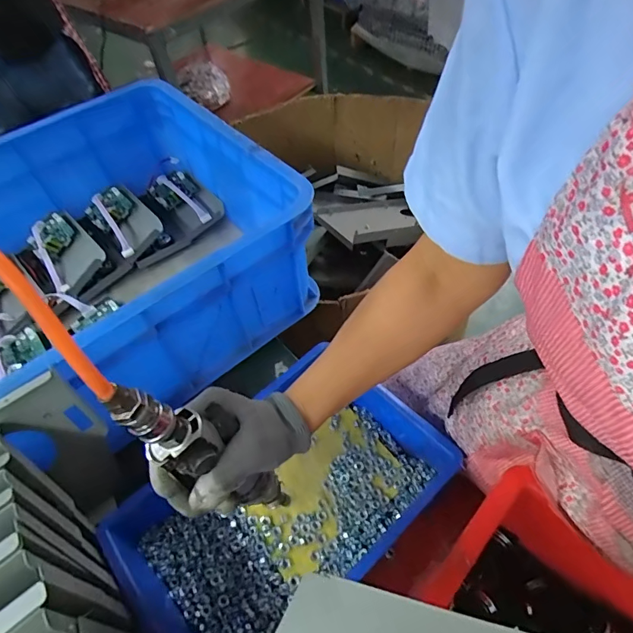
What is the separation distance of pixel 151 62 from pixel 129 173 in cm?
105.0

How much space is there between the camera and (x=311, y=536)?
43.3 centimetres

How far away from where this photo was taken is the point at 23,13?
0.765 m

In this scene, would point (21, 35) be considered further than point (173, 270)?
Yes

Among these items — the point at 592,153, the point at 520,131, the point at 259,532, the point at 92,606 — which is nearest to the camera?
the point at 592,153

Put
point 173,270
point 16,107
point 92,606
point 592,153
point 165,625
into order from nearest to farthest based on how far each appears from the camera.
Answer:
point 592,153 → point 92,606 → point 165,625 → point 173,270 → point 16,107

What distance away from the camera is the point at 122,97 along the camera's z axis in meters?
0.640

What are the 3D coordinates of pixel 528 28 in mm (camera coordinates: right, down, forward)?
(89, -120, 180)

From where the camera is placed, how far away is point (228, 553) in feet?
1.428

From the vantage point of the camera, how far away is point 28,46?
2.769ft

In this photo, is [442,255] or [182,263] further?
[182,263]

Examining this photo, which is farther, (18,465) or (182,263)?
(182,263)

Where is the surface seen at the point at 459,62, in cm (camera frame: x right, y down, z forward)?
(7.8, -13.8, 23.4)

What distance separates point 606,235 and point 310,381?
0.240 meters

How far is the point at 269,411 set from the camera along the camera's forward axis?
33.5cm

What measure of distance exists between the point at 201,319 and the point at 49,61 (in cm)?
78.3

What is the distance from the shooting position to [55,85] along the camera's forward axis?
0.938 metres

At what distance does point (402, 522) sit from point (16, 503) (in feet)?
1.001

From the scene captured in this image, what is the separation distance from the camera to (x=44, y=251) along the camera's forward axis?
608mm

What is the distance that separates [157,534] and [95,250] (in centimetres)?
39.4

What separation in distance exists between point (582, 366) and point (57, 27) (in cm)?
109.1

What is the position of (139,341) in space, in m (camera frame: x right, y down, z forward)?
(-0.184, 0.026, 0.447)

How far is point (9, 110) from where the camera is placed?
0.919 metres
